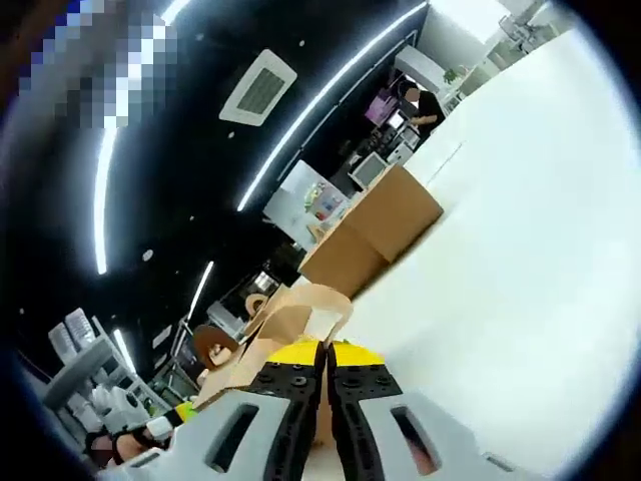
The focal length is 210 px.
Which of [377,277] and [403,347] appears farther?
[377,277]

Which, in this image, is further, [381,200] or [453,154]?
[453,154]

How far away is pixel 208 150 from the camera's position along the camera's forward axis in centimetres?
219.5

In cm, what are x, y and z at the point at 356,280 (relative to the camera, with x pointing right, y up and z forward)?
(4.1, -5.1, 27.8)

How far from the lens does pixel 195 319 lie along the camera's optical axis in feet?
16.008

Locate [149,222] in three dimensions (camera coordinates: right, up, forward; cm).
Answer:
(-233.2, 24.8, 208.6)

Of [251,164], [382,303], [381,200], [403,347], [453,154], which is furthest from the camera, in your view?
[251,164]

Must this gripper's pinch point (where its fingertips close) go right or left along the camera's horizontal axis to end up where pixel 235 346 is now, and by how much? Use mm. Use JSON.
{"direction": "left", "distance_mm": 93}

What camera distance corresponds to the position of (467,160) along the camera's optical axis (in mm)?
250

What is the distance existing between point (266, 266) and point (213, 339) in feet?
17.541

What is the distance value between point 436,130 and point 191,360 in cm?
141.7

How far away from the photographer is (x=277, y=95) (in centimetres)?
221.7

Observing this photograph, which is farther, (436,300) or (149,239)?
(149,239)

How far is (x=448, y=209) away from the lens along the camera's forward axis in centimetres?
21.8

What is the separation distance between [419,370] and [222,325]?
6.154 m

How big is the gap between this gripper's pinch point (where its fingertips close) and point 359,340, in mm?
75

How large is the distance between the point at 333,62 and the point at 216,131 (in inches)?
84.92

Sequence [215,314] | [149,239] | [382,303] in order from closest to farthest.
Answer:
1. [382,303]
2. [149,239]
3. [215,314]

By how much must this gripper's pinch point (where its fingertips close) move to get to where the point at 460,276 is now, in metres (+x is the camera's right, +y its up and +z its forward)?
(0.087, 0.030, 0.002)

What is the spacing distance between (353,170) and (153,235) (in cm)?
295.8

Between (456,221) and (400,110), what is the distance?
308.5 centimetres

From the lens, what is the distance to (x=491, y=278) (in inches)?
3.92

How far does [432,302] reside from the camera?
139 millimetres

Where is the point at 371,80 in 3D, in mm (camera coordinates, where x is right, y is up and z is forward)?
(1189, 4167, 4212)

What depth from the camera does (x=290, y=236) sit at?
561.0 centimetres

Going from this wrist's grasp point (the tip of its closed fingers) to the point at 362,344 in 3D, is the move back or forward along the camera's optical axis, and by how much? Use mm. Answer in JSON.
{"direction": "forward", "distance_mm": 50}

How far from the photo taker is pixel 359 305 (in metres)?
0.251
